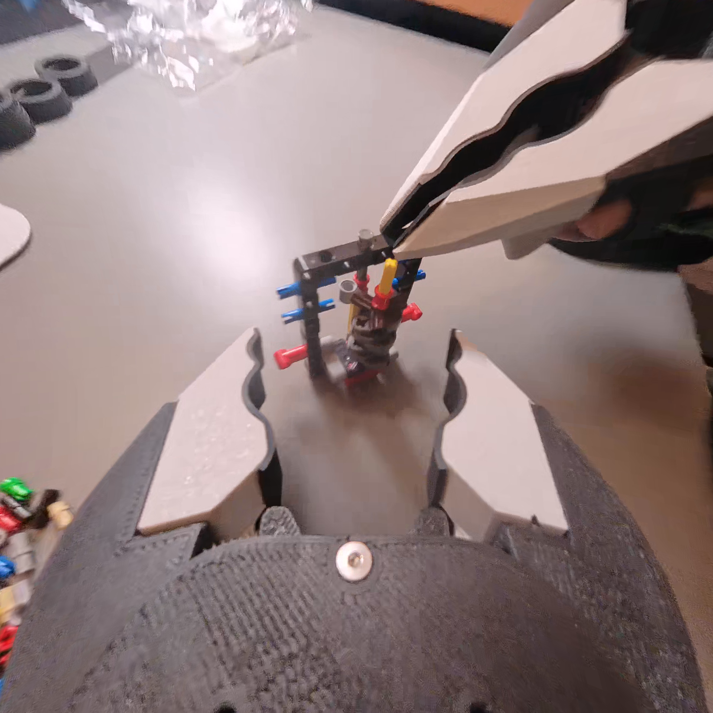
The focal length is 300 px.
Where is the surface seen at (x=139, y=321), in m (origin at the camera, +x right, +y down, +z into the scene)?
(-0.134, -0.022, 0.185)

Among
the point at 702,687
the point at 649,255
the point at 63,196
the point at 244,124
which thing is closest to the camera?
the point at 702,687

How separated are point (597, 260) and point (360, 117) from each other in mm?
274

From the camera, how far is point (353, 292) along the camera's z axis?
123 mm

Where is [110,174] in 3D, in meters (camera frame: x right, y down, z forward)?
(-0.197, -0.146, 0.239)

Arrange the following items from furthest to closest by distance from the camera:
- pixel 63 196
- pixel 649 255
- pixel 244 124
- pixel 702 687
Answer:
pixel 244 124
pixel 649 255
pixel 63 196
pixel 702 687

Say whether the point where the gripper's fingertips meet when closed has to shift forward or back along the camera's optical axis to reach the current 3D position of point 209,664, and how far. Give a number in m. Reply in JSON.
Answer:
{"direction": "back", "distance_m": 0.113}

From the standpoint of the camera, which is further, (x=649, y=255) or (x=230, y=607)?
(x=649, y=255)

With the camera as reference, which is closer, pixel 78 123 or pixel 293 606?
pixel 293 606

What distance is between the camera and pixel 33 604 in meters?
0.048

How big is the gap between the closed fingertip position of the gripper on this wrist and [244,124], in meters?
0.273

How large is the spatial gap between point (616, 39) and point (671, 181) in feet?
0.165

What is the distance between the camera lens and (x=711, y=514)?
17.1 centimetres

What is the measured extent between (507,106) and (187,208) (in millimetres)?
225

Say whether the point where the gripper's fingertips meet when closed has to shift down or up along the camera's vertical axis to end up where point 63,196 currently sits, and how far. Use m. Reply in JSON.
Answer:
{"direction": "up", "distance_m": 0.105}

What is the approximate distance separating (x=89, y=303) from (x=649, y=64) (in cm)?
27.7

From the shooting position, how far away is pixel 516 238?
0.124 metres

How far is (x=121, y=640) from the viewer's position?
42 mm

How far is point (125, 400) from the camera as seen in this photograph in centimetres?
16.3

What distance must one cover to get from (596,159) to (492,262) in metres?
0.161

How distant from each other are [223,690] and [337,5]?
709 millimetres

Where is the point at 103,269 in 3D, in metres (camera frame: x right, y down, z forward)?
(-0.168, -0.058, 0.199)

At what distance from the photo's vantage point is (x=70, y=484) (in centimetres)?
14.3

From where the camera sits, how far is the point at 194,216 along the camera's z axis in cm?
22.9

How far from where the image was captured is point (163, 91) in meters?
0.300

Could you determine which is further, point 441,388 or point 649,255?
point 649,255

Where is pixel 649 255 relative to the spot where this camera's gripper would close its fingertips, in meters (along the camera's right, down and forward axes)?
(0.251, -0.072, 0.103)
